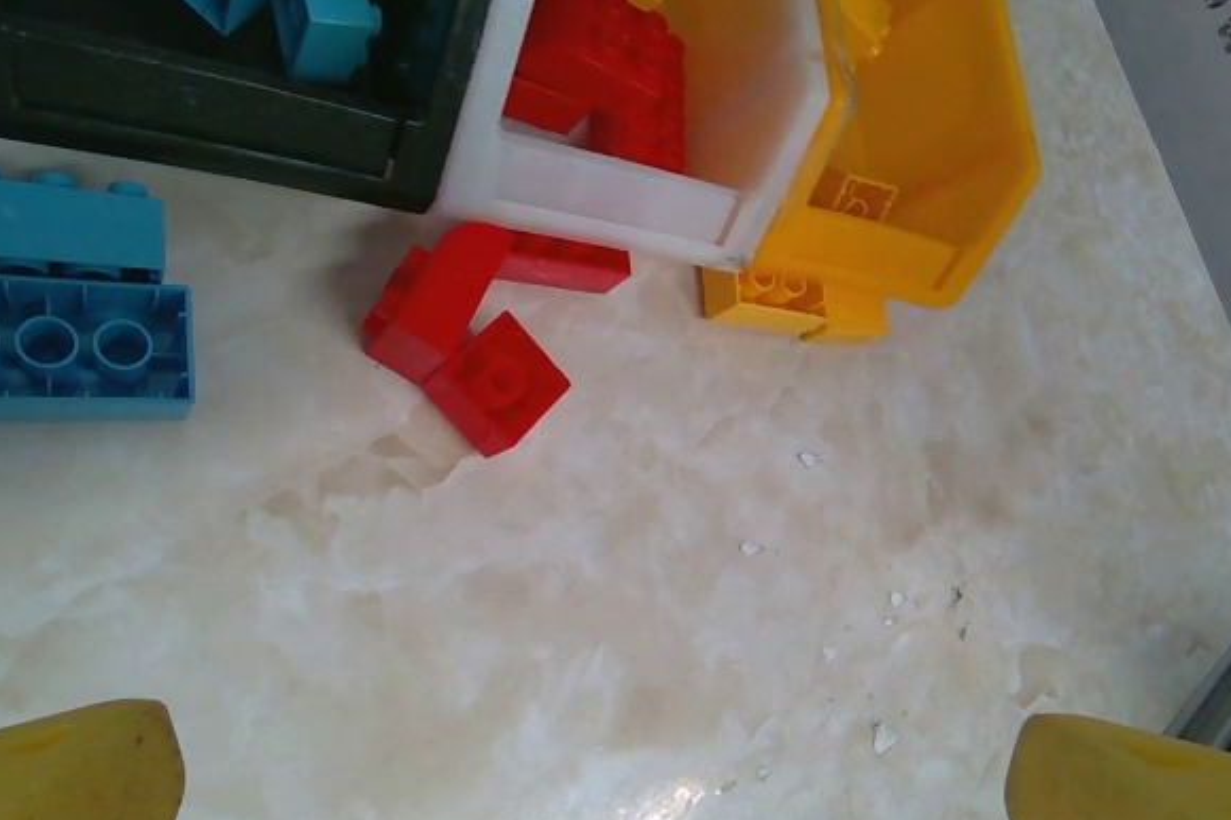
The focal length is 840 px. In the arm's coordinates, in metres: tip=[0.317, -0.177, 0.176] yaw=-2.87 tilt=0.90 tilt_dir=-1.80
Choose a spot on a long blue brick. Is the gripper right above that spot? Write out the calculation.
Long blue brick: at (51, 289)
Where the gripper would land: (288, 718)
Gap right in the picture ≈ -0.071 m
Gap up in the picture ≈ 0.099 m
Picture right, in the arm's axes = (cos(yaw), sin(yaw)) = (cos(-2.87), sin(-2.87)) = (-0.963, -0.268)
Picture up, in the arm's axes = (-sin(yaw), cos(yaw)) = (0.268, -0.963)
Move = gap right × picture right + gap up × picture up = -0.071 × (-0.963, -0.268) + 0.099 × (0.268, -0.963) = (0.095, -0.076) m
New position = tip + move = (0.317, -0.177) + (0.095, -0.076) = (0.412, -0.253) m
Length of the move = √(0.095² + (-0.076)²) = 0.122 m
Lined up (within 0.02 m)? 0.122 ≥ 0.02, so no
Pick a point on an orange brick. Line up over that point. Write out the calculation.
Orange brick: at (794, 296)
Where the gripper would land: (288, 718)
Gap right in the picture ≈ 0.172 m
Gap up in the picture ≈ 0.161 m
Picture right, in the arm's axes = (cos(yaw), sin(yaw)) = (cos(-2.87), sin(-2.87)) = (-0.963, -0.268)
Picture up, in the arm's axes = (-sin(yaw), cos(yaw)) = (0.268, -0.963)
Move = gap right × picture right + gap up × picture up = 0.172 × (-0.963, -0.268) + 0.161 × (0.268, -0.963) = (-0.122, -0.201) m
New position = tip + move = (0.317, -0.177) + (-0.122, -0.201) = (0.195, -0.378) m
Length of the move = √((-0.122)² + (-0.201)²) = 0.235 m
Lined up before moving (within 0.02 m)? 0.235 ≥ 0.02, so no
